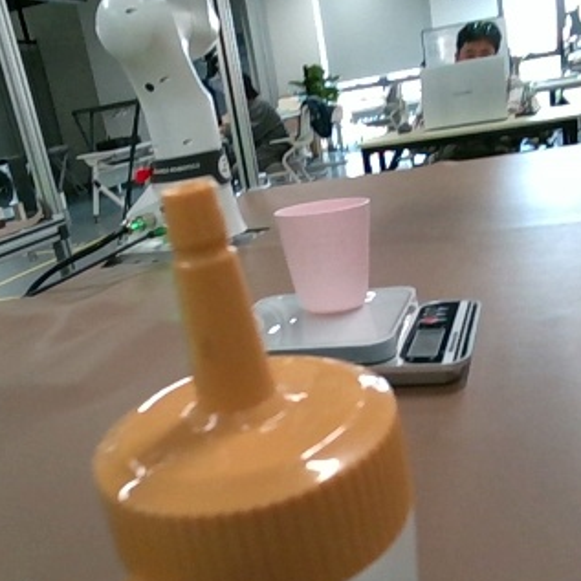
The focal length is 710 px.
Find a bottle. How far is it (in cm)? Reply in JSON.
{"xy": [257, 497], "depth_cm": 10.3}
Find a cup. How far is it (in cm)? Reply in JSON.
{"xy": [323, 233], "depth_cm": 54.3}
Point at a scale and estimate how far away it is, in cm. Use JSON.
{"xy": [413, 343], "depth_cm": 53.5}
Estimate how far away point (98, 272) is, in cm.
109.7
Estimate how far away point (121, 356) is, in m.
0.686
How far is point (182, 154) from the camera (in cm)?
110.7
